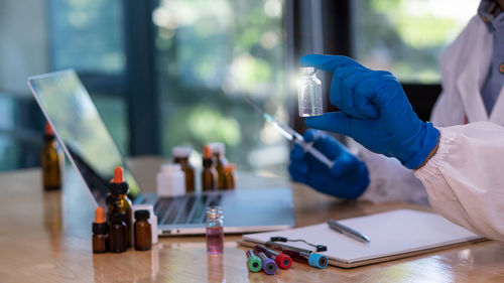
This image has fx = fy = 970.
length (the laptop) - 36 centimetres.
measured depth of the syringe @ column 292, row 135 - 119 centimetres.
